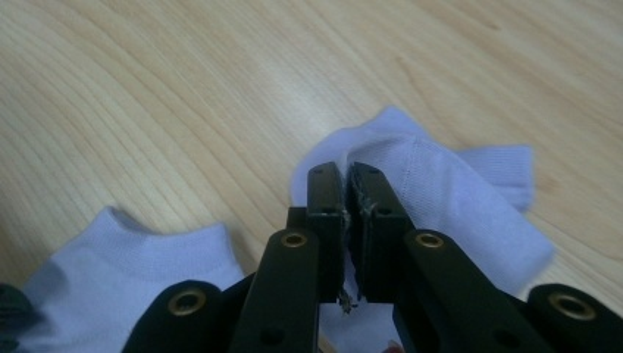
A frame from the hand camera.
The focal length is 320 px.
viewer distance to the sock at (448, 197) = 0.130 m
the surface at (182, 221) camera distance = 0.141 m
